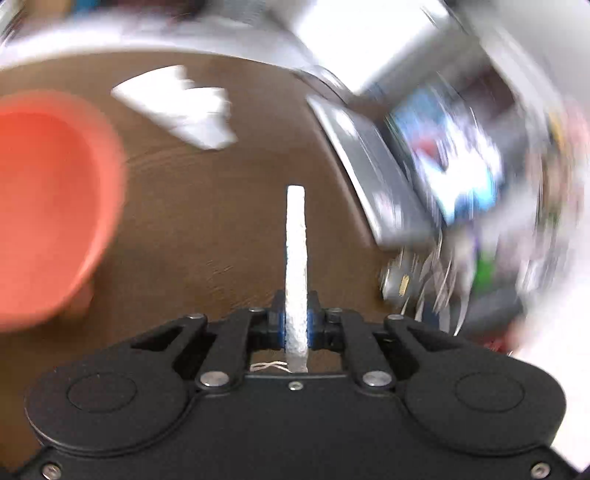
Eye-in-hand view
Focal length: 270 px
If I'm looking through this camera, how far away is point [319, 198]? 347mm
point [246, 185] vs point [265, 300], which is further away point [246, 185]
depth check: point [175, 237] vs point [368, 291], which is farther point [368, 291]
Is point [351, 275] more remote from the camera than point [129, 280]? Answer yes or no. yes
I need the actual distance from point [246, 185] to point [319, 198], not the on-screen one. 107mm
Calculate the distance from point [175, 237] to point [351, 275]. 204mm
